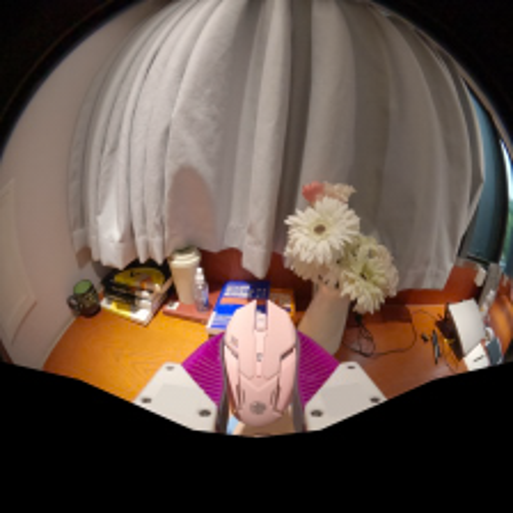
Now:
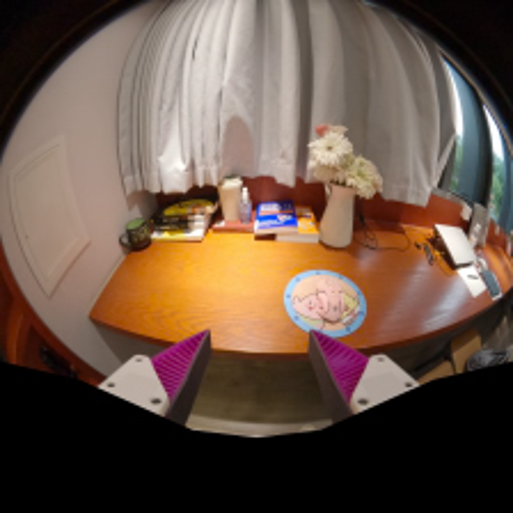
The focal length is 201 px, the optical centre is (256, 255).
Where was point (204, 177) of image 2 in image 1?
[147, 251]
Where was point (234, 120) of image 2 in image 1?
[184, 171]
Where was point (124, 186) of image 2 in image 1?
[73, 241]
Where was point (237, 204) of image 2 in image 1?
[190, 287]
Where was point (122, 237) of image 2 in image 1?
[70, 298]
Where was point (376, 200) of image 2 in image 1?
hidden
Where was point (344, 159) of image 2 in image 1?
[342, 251]
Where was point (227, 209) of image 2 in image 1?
[181, 290]
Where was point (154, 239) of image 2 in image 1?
[103, 307]
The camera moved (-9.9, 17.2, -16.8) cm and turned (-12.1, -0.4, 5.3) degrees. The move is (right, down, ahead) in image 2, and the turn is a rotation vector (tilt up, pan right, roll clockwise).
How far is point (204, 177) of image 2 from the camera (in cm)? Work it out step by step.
Match in image 1: (147, 251)
Lens distortion: too large to triangulate
Estimated depth: about 59.5 cm
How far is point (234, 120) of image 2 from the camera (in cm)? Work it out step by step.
Match in image 1: (184, 171)
Lens distortion: too large to triangulate
Estimated depth: about 50.0 cm
